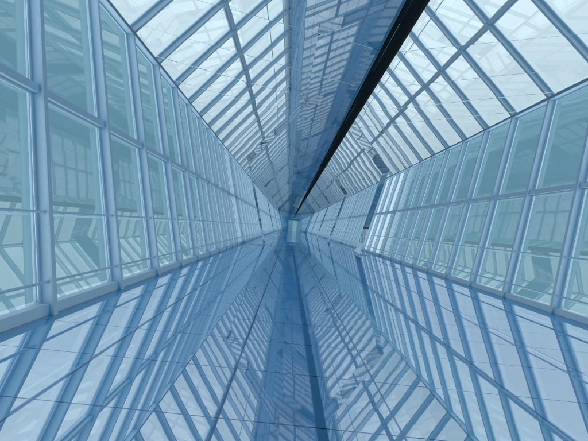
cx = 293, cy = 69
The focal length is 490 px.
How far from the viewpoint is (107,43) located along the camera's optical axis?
3589 centimetres

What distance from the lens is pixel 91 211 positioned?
26.2 metres

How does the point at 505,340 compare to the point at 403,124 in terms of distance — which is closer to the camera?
the point at 505,340

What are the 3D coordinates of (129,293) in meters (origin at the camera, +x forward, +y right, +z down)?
(6.32, -2.14, 2.92)

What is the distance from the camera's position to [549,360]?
15.6 ft

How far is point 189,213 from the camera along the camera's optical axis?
1266cm

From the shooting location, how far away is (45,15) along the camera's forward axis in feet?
132

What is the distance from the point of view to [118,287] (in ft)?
21.6

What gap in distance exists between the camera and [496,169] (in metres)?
32.2

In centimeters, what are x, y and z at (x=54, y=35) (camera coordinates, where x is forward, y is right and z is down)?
(3886, -1916, -269)

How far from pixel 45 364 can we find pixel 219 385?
117cm

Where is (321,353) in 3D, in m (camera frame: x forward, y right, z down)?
(4.20, 0.24, 2.46)

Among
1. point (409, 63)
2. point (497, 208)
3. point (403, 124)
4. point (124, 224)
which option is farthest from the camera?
point (497, 208)

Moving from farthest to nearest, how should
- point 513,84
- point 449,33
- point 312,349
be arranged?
point 513,84, point 449,33, point 312,349

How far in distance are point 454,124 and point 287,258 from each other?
699 cm

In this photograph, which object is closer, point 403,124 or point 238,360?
point 238,360

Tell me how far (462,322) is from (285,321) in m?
2.67

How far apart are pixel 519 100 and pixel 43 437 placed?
11298 mm

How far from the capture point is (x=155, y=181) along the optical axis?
2333 cm

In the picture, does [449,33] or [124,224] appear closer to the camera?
[449,33]

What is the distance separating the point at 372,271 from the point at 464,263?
16.7 metres

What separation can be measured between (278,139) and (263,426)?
14.8 metres

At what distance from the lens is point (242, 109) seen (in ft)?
46.4
